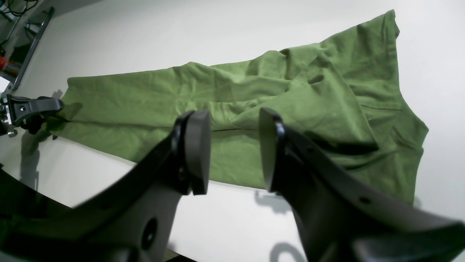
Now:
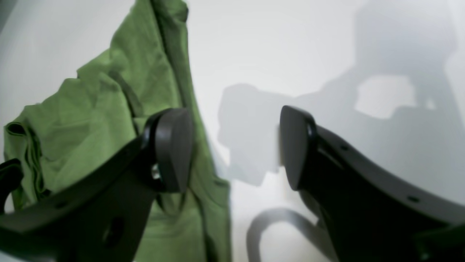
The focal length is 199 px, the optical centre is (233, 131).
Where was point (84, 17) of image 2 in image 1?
[236, 32]
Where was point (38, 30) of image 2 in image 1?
[186, 27]
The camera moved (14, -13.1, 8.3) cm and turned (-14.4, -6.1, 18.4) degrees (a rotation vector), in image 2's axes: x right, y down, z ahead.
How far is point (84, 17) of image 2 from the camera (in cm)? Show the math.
Same point in image 1: (236, 32)
Lens distortion: small
Corrected for the turn = (236, 32) rotated by (14.4, 6.1, -18.4) degrees = (213, -38)
Parallax in x = 213 - 84 = 129 px
Pixels from centre = 213 - 233 = -20 px
Depth = (focal length * move right - pixels from centre * move ahead) / parallax = (199 * 14 - (-20) * 8.3) / 129 = (2786 - (-166)) / 129 = 2952 / 129 = 22.9 cm
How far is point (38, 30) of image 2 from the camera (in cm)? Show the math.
Same point in image 1: (186, 27)
Lens distortion: small
Corrected for the turn = (186, 27) rotated by (14.4, 6.1, -18.4) degrees = (158, -21)
Parallax in x = 158 - 38 = 120 px
Pixels from centre = 158 - 233 = -75 px
Depth = (focal length * move right - pixels from centre * move ahead) / parallax = (199 * 14 - (-75) * 8.3) / 120 = (2786 - (-622.5)) / 120 = 3408.5 / 120 = 28.4 cm
